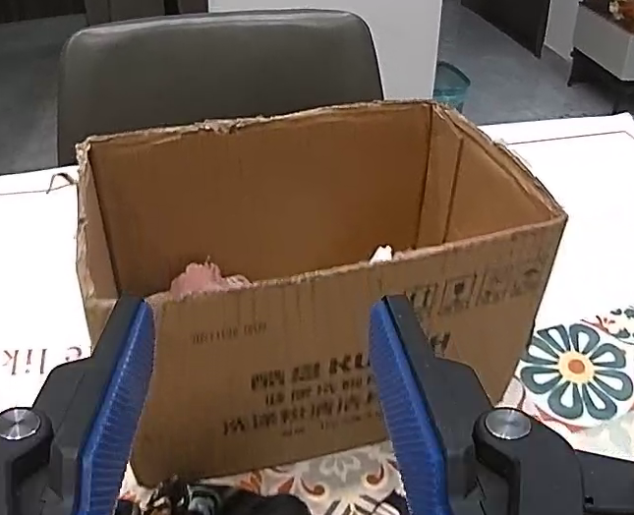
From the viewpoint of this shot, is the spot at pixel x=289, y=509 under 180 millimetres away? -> No.
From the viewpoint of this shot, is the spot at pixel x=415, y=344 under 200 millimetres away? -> Yes.
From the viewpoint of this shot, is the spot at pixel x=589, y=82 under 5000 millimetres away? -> Yes.
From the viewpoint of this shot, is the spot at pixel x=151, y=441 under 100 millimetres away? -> No.
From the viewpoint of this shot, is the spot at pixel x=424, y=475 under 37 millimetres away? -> No.
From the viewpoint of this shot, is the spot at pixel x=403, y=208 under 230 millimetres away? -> No.
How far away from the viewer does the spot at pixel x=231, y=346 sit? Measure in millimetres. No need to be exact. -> 257 millimetres.
